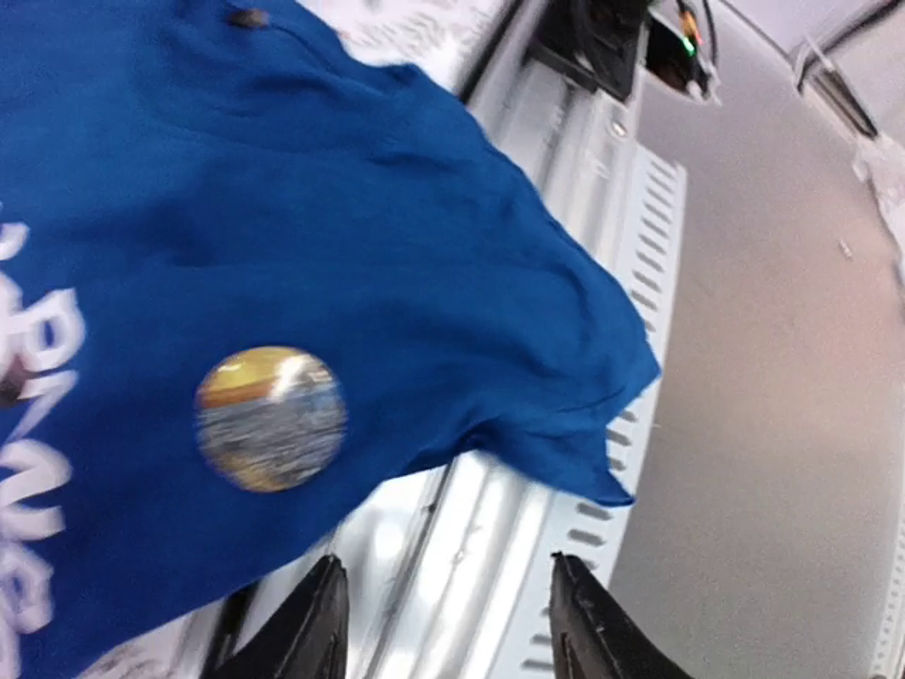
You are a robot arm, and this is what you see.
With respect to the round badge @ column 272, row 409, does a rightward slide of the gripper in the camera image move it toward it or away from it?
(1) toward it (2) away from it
(2)
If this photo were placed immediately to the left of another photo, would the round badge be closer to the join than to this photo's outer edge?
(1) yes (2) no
(2)
